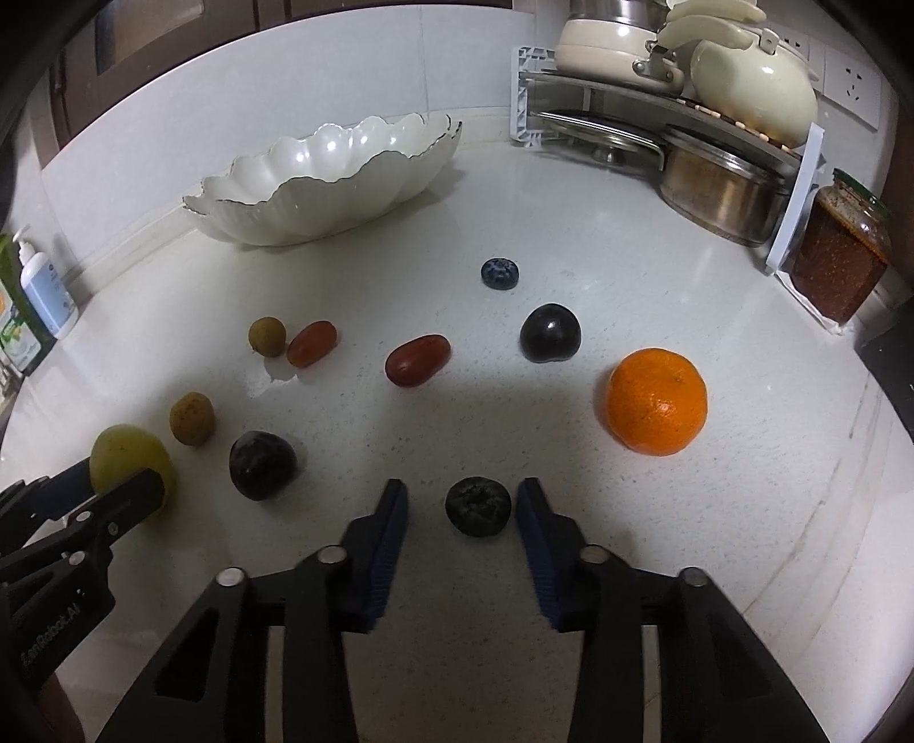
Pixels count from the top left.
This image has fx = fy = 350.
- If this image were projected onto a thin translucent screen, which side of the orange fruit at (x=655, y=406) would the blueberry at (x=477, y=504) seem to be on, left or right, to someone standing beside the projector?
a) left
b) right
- a
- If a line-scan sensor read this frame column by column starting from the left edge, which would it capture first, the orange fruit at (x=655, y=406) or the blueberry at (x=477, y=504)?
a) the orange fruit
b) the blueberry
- b
